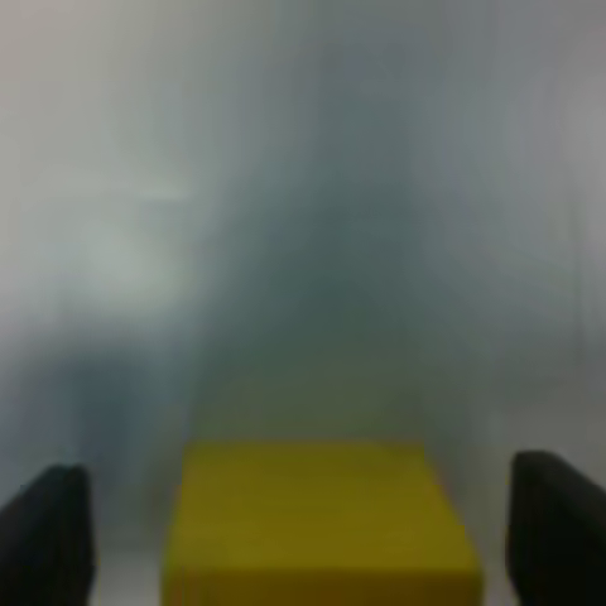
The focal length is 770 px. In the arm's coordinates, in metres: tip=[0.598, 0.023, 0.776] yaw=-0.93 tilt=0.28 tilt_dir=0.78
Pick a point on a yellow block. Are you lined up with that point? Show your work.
Yellow block: at (320, 524)
Spot straight below the gripper: (281, 495)
Offset right in the image ≈ 0.006 m
Offset up in the image ≈ 0.003 m
Image right, in the arm's axes = (cos(yaw), sin(yaw)) = (cos(-0.93), sin(-0.93)) = (0.598, -0.802)
Image up, in the arm's axes = (-sin(yaw), cos(yaw)) = (0.802, 0.598)
Move = offset right · image right + offset up · image up = 0.006 · (0.598, -0.802) + 0.003 · (0.802, 0.598) = (0.006, -0.003) m
New position = tip + move = (0.598, 0.023) + (0.006, -0.003) = (0.604, 0.020) m
Length of the move = √(0.006² + (-0.003)²) = 0.007 m
Lined up (within 0.02 m)? 0.007 < 0.02, so yes
